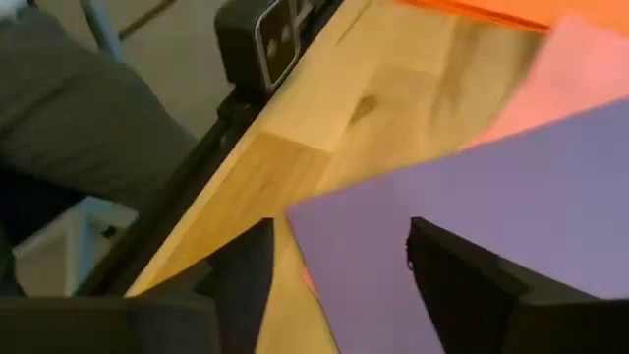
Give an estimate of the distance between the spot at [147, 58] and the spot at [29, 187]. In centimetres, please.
About 123.1 cm.
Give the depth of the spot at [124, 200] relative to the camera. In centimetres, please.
Estimated at 50.7 cm.
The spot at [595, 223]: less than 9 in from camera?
yep
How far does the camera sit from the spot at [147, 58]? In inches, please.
Its depth is about 59.1 in.
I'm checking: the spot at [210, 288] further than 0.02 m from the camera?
yep
